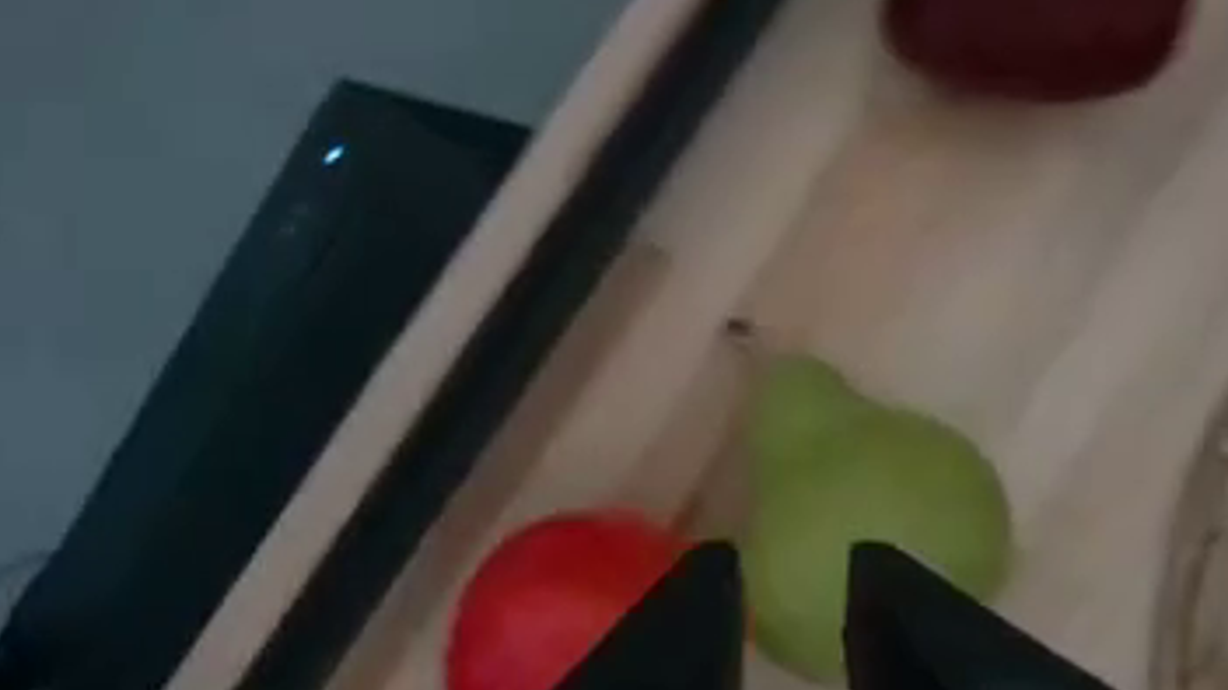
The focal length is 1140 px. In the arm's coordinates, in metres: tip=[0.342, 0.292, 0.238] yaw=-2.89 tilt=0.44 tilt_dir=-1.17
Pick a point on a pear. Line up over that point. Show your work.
Pear: pixel (869, 509)
Going straight down, the gripper lands at: (801, 542)
Offset right in the picture ≈ 0.018 m
Offset up in the picture ≈ 0.008 m
Picture right, in the arm's axes = (cos(yaw), sin(yaw)) = (cos(-2.89), sin(-2.89)) = (-0.969, -0.249)
Picture up, in the arm's axes = (-sin(yaw), cos(yaw)) = (0.249, -0.969)
Move = offset right × picture right + offset up × picture up = 0.018 × (-0.969, -0.249) + 0.008 × (0.249, -0.969) = (-0.015, -0.012) m
Target = tip + move = (0.342, 0.292) + (-0.015, -0.012) = (0.327, 0.280) m
Distance to move = √((-0.015)² + (-0.012)²) = 0.019 m
Lined up already (within 0.02 m)? 0.019 < 0.02, so yes
